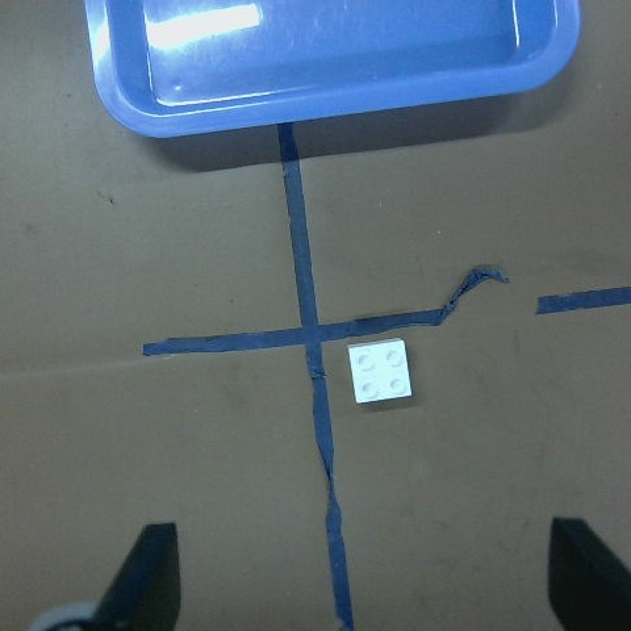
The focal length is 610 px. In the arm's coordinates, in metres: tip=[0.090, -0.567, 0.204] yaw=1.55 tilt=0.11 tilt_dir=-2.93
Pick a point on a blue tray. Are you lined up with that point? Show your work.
Blue tray: at (183, 66)
Where the gripper would land: (346, 416)
Gap right in the picture ≈ -0.094 m
Gap up in the picture ≈ 0.211 m
Picture right, in the arm's axes = (cos(yaw), sin(yaw)) = (cos(1.55), sin(1.55)) = (0.021, 1.000)
Picture up, in the arm's axes = (-sin(yaw), cos(yaw)) = (-1.000, 0.021)
Move = gap right * picture right + gap up * picture up = -0.094 * (0.021, 1.000) + 0.211 * (-1.000, 0.021) = (-0.213, -0.090) m
Goal = tip + move = (0.090, -0.567) + (-0.213, -0.090) = (-0.123, -0.657) m
Length of the move = sqrt((-0.213)^2 + (-0.090)^2) = 0.231 m
Lined up (within 0.02 m)? 0.231 >= 0.02, so no
